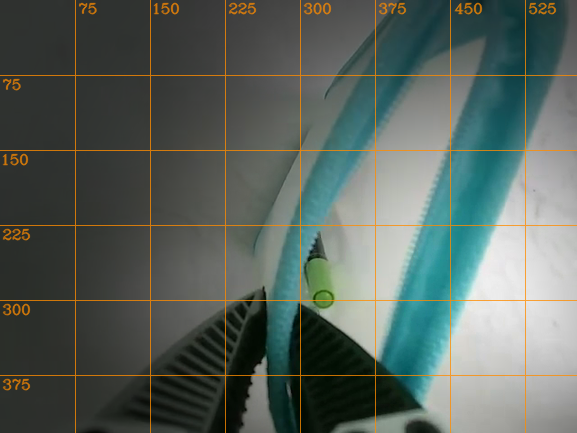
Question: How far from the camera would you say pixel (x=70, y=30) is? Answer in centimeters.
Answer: Approximately 33.4 cm.

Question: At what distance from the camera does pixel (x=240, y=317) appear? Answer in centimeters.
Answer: Approximately 11.6 cm.

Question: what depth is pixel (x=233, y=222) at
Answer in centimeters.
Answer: Approximately 30.3 cm.

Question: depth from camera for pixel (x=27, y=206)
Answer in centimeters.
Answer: Approximately 31.6 cm.

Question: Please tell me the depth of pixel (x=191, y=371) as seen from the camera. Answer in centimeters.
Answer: Approximately 9.3 cm.

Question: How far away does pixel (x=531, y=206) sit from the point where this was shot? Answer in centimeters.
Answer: Approximately 28.7 cm.

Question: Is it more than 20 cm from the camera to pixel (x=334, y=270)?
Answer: Yes.

